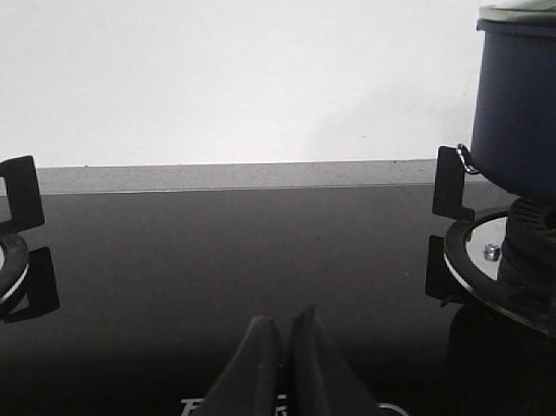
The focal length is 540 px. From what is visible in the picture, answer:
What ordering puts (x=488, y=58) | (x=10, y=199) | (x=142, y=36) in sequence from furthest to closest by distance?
(x=142, y=36)
(x=10, y=199)
(x=488, y=58)

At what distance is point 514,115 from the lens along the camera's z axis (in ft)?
0.886

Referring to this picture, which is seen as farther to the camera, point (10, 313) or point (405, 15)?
point (405, 15)

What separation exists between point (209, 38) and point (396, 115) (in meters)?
0.201

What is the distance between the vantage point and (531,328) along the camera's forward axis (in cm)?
27.1

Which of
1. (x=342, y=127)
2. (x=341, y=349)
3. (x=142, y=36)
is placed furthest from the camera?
(x=342, y=127)

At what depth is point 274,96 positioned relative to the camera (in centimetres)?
53.7

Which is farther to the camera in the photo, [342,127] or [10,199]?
[342,127]

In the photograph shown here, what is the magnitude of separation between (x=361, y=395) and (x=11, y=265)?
30.7 centimetres

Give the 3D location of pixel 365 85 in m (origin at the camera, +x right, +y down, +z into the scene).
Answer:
(0.088, -0.123, 0.536)

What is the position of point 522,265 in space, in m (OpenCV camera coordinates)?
(0.137, 0.032, 0.302)

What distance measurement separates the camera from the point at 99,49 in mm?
513

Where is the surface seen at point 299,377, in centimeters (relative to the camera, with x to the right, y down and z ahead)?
(0.3, 2.7, 8.5)

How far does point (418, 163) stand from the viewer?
21.31 inches

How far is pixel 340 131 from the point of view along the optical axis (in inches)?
21.70

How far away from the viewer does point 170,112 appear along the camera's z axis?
1.765ft

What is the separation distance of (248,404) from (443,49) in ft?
1.698

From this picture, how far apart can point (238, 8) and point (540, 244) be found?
0.349 m

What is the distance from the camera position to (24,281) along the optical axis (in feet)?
1.107

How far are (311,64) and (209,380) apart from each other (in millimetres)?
361

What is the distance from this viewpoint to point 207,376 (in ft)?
0.821

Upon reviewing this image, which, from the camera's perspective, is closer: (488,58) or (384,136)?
(488,58)

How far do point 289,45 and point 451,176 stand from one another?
23.2cm
